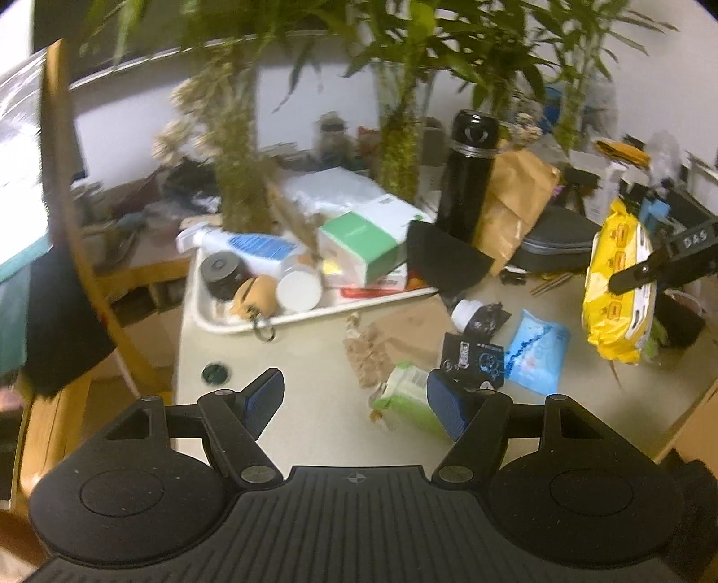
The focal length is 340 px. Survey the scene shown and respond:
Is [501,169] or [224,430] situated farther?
[501,169]

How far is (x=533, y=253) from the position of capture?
44.5cm

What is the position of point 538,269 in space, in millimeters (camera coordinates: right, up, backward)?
(285, 46, -465)

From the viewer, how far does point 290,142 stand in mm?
903

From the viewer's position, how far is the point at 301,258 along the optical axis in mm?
415

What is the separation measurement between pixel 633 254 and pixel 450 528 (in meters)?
0.287

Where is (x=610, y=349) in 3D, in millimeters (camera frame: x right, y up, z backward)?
(216, -43, -220)

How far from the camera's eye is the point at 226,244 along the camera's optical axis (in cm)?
45.9

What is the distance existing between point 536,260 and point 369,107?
73.5 cm

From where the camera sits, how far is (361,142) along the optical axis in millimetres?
828

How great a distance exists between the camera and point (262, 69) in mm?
769

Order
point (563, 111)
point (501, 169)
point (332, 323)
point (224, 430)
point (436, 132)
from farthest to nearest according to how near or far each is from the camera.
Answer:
point (436, 132), point (563, 111), point (501, 169), point (332, 323), point (224, 430)

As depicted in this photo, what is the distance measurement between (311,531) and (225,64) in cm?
33.3

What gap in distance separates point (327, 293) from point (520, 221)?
30.9cm

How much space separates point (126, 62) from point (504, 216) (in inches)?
39.08

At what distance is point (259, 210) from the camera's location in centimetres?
49.0

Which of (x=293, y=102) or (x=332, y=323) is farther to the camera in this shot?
(x=293, y=102)

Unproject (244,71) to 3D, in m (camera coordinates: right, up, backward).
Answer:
(-0.148, 0.303, -0.350)

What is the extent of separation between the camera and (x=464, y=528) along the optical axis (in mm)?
43

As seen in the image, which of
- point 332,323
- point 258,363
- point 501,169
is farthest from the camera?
point 501,169

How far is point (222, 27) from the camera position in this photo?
289mm

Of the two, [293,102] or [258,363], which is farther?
[293,102]

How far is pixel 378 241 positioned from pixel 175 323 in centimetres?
60.5
